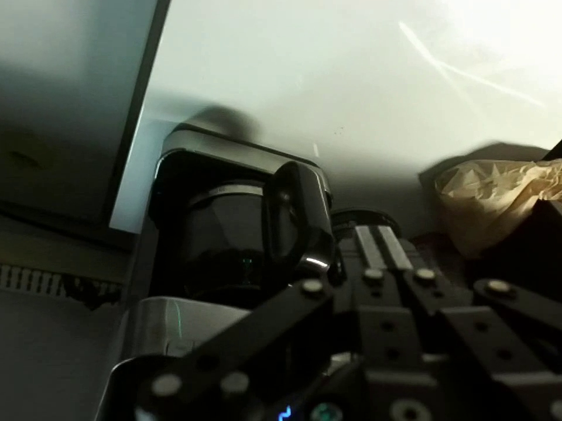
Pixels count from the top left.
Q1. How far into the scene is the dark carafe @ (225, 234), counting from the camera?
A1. Around 434 mm.

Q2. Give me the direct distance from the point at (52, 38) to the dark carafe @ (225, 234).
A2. Around 373 mm.

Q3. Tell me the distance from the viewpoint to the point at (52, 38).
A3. Around 572 mm.

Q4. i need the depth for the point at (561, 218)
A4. Around 506 mm.

